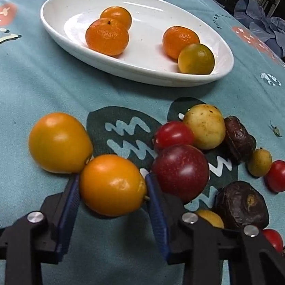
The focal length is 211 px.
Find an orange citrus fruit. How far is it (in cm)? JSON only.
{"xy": [112, 185], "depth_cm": 10.6}
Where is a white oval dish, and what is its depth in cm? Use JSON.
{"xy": [78, 0], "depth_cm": 28.6}
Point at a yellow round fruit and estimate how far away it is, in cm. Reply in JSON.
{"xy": [205, 127], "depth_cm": 15.2}
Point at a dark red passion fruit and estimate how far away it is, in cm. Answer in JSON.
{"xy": [181, 172], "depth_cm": 11.4}
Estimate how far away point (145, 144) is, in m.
0.16
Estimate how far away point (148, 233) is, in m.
0.12
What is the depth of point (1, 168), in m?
0.12
